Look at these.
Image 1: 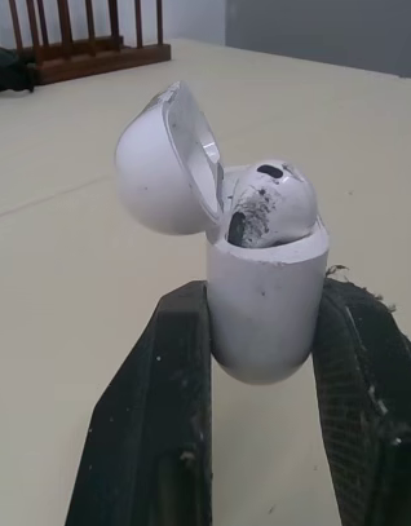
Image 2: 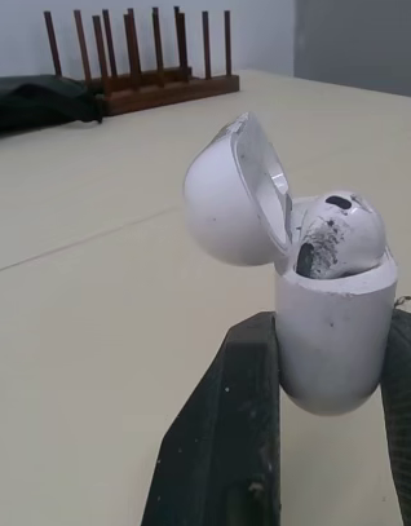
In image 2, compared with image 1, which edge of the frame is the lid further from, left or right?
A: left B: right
A
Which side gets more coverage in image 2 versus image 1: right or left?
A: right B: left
B
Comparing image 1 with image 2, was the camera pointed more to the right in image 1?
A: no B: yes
B
